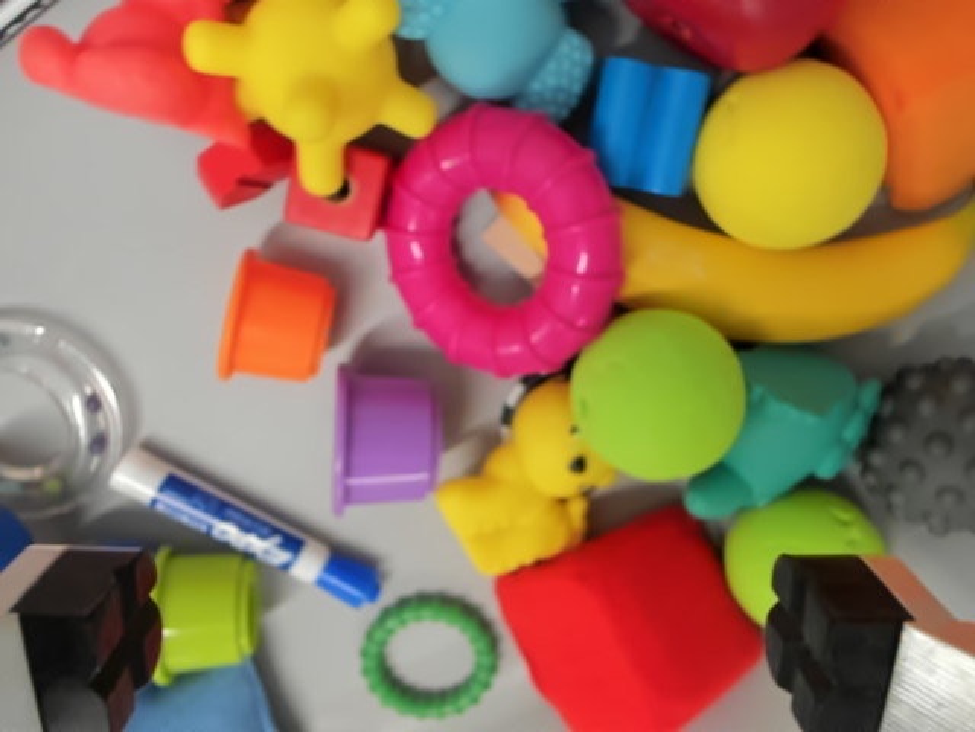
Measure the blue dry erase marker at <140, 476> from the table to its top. 18 millimetres
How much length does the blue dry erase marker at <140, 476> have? 121 millimetres
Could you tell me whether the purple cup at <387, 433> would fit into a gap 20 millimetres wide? no
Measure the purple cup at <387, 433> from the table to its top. 56 millimetres
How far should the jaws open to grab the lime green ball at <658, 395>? 58 millimetres
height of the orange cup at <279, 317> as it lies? 47 millimetres
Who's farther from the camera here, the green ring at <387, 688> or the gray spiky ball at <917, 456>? the green ring
